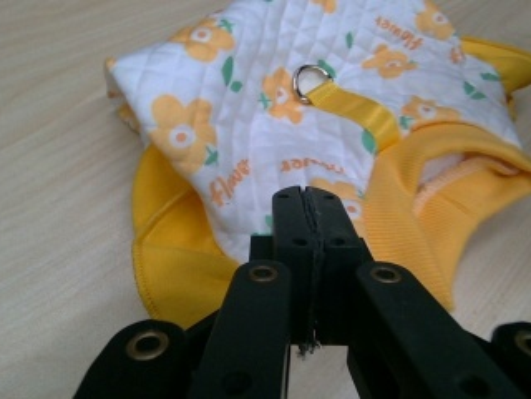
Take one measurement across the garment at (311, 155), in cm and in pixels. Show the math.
True span ≈ 18.3 cm
Opposite edges: (140, 168), (517, 141)
Apparent span = √((517 - 140)² + (168 - 141)²) = 378 px
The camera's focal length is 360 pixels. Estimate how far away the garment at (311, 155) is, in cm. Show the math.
Distance from the camera = focal length × true span / apparent span = 360 × 18.3 / 378 = 17.4 cm
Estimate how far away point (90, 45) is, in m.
0.199
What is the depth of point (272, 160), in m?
0.152
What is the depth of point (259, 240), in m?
0.087
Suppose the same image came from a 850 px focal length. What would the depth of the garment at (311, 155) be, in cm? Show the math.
Distance from the camera = focal length × true span / apparent span = 850 × 18.3 / 378 = 41.2 cm
